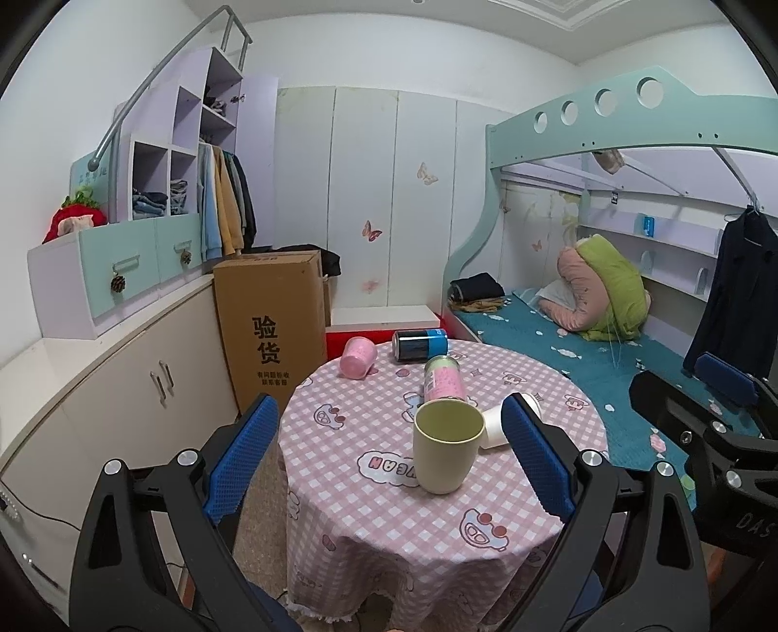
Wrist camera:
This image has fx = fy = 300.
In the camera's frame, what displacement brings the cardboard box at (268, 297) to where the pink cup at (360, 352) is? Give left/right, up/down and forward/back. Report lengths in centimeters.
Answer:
right: 43 centimetres, then down: 14 centimetres, then back: 56 centimetres
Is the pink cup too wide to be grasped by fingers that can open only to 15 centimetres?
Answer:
nope
